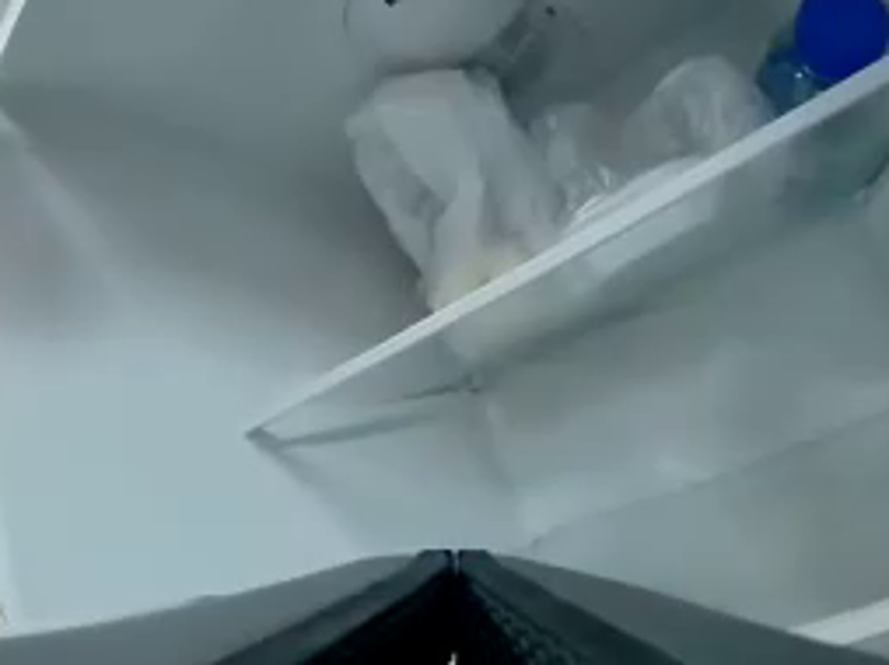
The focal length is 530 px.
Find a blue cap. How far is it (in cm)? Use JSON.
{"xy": [845, 26], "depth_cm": 18.1}
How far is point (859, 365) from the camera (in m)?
0.36
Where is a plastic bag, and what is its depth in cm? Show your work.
Position in the image: (453, 176)
Edge pixels: (382, 211), (524, 134)
Size in pixels = sqrt((524 - 382)**2 + (211 - 134)**2) = 162 px
Actual size ~ 11.4 cm
Depth = focal length * actual size / size in pixels = 530 * 11.4 / 162 = 37.3 cm
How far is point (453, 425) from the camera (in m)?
0.47
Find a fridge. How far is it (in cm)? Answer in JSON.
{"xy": [866, 369], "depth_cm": 35.5}
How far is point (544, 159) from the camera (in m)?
0.32
